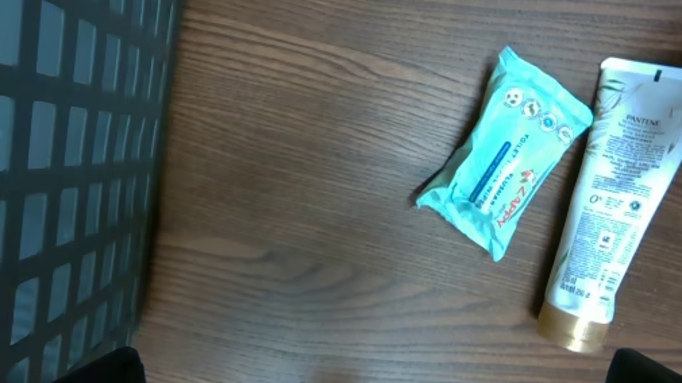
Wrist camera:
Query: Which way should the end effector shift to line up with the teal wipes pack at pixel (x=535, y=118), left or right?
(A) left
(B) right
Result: B
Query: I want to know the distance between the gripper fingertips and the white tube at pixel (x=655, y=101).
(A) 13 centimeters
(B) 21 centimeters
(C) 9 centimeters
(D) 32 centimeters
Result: D
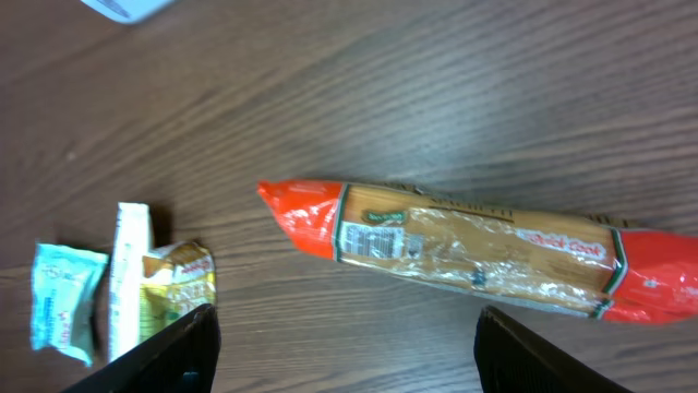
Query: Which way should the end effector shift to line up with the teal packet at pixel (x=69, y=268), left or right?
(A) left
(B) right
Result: A
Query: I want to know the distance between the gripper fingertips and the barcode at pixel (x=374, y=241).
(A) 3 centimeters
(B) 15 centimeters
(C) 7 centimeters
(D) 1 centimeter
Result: B
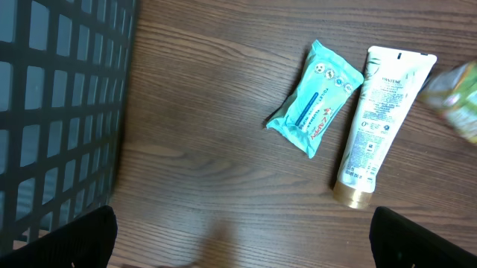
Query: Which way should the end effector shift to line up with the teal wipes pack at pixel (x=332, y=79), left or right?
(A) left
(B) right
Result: B
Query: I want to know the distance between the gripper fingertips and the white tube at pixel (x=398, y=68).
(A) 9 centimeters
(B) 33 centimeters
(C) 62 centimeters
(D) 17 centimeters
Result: B
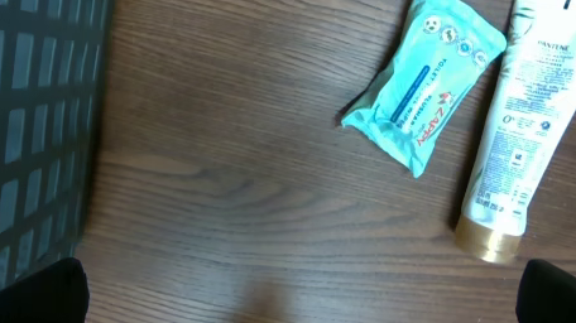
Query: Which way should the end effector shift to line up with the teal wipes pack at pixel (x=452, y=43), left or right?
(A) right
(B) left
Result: A
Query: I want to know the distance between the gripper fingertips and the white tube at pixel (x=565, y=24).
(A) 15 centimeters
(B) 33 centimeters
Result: B
